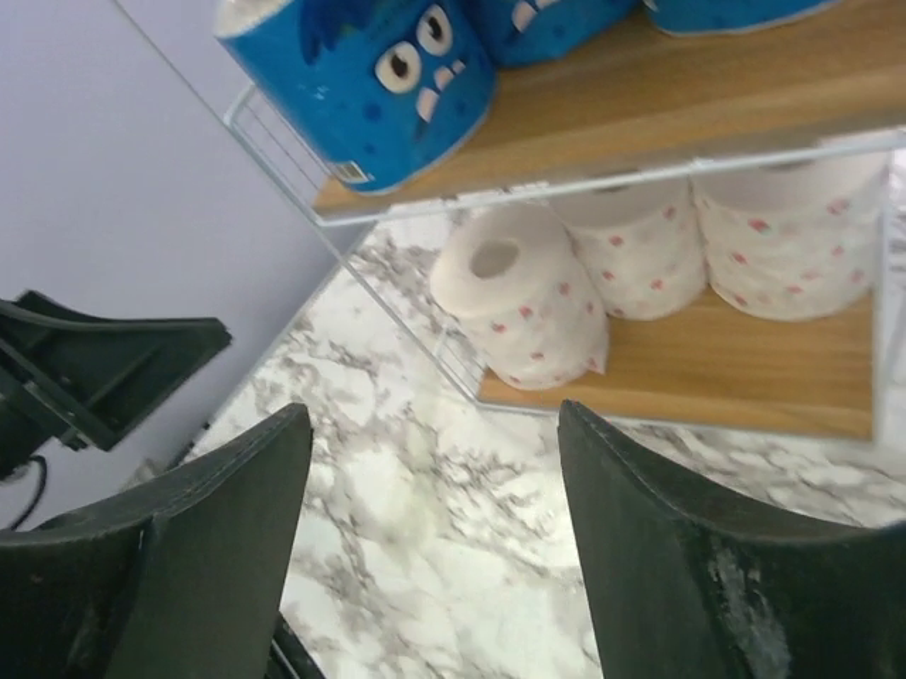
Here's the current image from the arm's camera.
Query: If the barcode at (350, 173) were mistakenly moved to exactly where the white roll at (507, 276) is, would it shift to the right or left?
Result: Right.
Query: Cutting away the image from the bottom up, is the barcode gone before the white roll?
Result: No.
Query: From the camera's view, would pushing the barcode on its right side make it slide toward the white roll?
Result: No.
